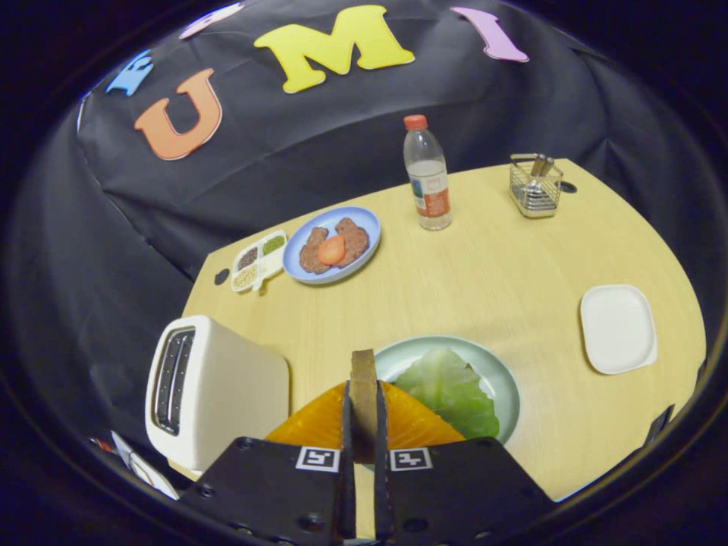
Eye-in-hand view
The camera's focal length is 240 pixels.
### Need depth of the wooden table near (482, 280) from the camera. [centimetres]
33.4 cm

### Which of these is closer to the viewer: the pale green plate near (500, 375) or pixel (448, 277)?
The pale green plate near (500, 375)

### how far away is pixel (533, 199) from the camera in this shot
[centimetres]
35.8 cm

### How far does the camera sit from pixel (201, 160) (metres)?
0.526 m

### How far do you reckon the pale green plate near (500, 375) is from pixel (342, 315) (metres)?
0.244 m

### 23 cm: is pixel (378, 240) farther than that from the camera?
Yes

